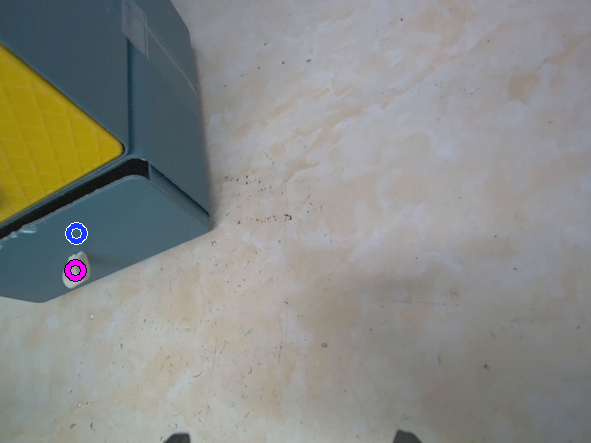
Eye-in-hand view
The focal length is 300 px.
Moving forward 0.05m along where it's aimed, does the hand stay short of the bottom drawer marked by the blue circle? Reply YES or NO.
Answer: YES
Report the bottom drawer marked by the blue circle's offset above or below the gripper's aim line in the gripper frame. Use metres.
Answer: 0.017m up
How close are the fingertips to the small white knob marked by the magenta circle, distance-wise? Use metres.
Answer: Approximately 0.189m
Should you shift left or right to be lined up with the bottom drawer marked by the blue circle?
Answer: Left
